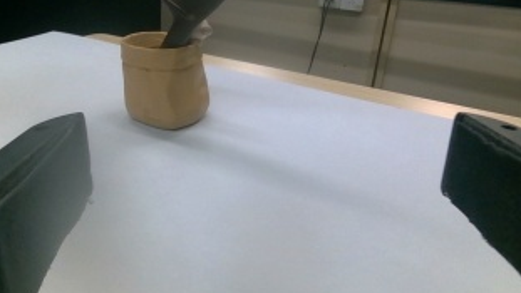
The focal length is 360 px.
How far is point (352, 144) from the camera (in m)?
0.328
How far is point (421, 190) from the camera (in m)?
0.269
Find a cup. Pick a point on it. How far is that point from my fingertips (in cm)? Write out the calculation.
Where the fingertips would meet: pixel (260, 127), depth: about 11.2 cm
Cup: pixel (163, 71), depth: about 31.9 cm
Ahead = object depth - fingertip depth = 31.9 - 11.2 = 20.7 cm
Right of the fingertips: about -6.9 cm
Down from the fingertips: about -3.4 cm
Total distance = sqrt(ahead^2 + right^2 + down^2) = sqrt(20.7^2 + (-6.9)^2 + (-3.4)^2) = 22.1 cm
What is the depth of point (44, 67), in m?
0.493
